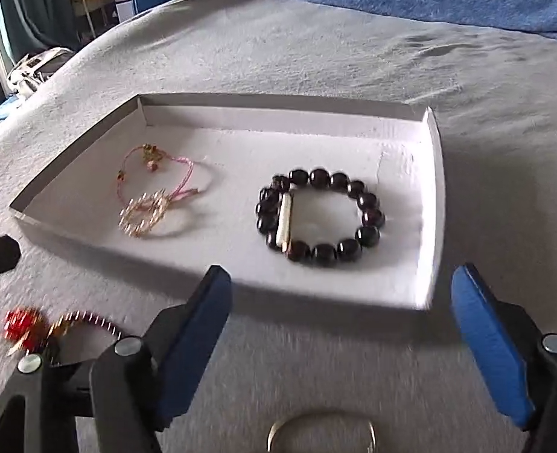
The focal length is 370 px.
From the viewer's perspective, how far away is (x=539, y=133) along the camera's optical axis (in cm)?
29.0

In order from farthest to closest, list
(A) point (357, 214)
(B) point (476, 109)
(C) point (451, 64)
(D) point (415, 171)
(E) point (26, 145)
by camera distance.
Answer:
(C) point (451, 64)
(E) point (26, 145)
(B) point (476, 109)
(D) point (415, 171)
(A) point (357, 214)

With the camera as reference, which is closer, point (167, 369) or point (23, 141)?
point (167, 369)

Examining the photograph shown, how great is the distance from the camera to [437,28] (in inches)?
23.09

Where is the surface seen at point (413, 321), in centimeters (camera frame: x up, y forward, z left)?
(-4.3, 15.3, -5.8)

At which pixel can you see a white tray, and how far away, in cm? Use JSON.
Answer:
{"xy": [434, 193], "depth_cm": 20.0}

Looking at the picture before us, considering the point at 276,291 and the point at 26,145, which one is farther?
the point at 26,145

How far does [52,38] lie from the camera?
1491mm

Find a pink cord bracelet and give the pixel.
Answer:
(156, 169)

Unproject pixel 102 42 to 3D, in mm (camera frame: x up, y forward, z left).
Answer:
(325, 580, 344)

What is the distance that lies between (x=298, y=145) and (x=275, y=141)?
22mm

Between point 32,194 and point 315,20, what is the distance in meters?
0.583

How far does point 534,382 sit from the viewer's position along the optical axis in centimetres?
5.9

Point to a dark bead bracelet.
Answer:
(322, 217)

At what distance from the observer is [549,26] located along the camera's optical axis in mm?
530

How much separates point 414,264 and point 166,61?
1.619ft

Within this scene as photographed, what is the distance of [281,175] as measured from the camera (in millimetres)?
257

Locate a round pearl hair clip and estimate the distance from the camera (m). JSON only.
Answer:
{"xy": [144, 214], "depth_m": 0.269}

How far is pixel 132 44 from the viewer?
0.578 meters

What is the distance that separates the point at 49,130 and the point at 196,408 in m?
0.398

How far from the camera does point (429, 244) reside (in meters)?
0.184
